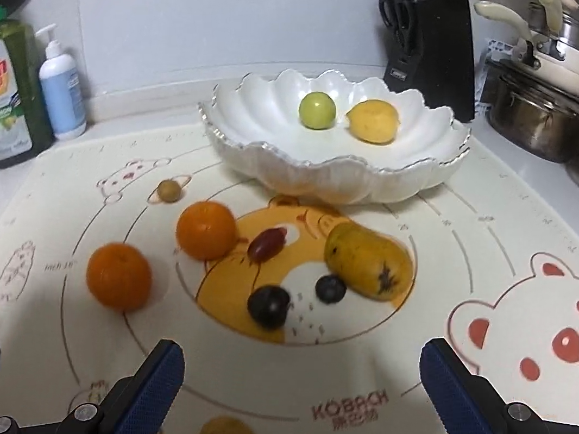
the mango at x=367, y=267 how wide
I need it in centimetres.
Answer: It measures about 4.3 cm.
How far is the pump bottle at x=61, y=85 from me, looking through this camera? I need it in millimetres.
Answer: Estimated at 350 mm.
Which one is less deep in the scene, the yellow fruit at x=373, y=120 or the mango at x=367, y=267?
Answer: The mango is nearer.
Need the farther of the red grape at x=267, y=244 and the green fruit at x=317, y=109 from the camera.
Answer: That's the green fruit.
